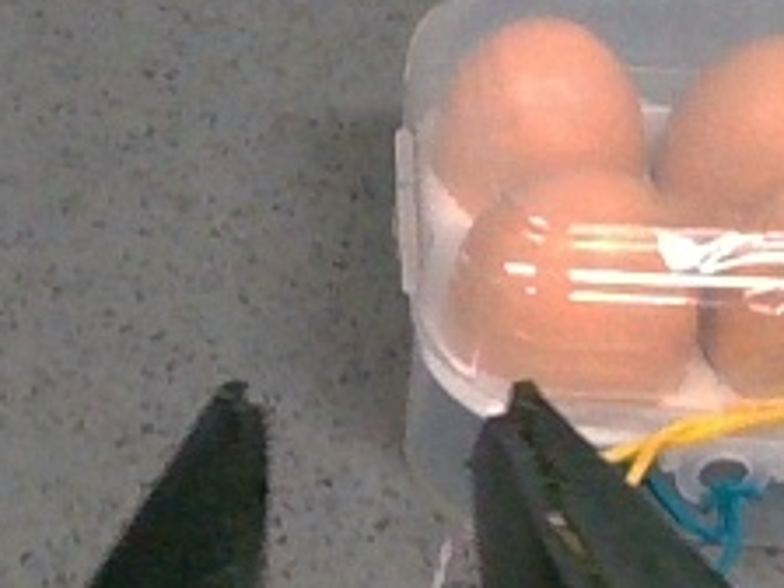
**Question:** Give me the width of the brown egg seen at 568,302, please.
**Answer:** 4 centimetres

